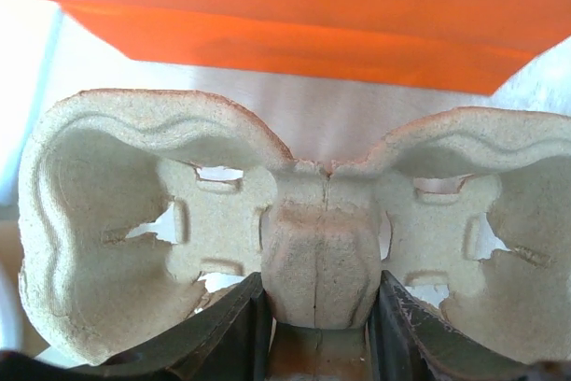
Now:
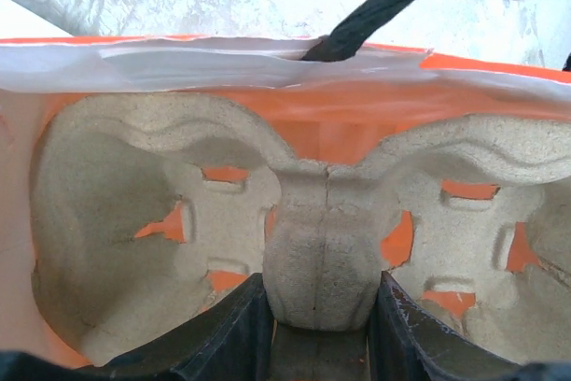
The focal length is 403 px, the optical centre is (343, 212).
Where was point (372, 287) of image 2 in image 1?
moved
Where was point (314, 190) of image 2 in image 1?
moved
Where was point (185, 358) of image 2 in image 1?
on the gripper
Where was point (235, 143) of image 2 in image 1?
moved
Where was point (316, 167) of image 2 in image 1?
moved
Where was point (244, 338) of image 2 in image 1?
on the gripper
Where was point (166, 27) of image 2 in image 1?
out of view
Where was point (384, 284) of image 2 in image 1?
on the gripper
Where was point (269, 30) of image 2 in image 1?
out of view
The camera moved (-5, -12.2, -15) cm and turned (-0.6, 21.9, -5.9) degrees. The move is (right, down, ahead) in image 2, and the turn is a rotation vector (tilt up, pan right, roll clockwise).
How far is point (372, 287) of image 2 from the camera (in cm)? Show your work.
Same point in image 1: it moved, so can't triangulate
Estimated depth ≈ 12.2 cm
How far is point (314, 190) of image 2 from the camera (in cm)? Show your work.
Same point in image 1: it moved, so can't triangulate
Estimated depth ≈ 11.6 cm
